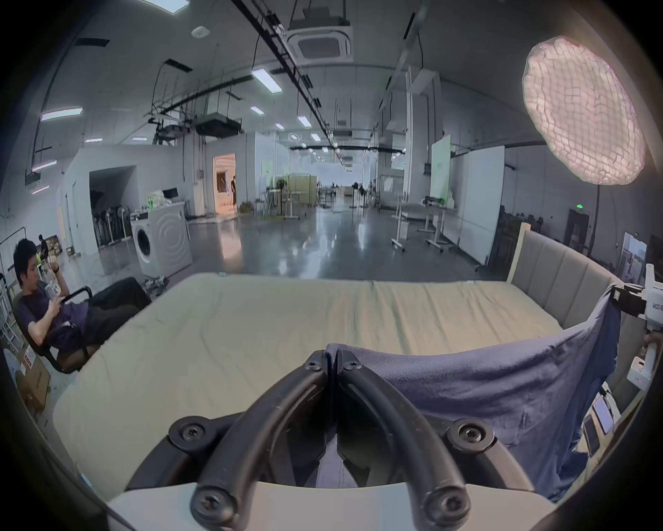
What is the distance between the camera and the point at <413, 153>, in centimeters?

478.8

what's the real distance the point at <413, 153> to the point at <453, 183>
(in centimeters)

222.8

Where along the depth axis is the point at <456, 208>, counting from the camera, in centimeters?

323.0

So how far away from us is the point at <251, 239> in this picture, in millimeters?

3520

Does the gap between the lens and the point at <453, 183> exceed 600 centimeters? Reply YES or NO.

NO

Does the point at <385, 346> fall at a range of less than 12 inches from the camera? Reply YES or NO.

NO

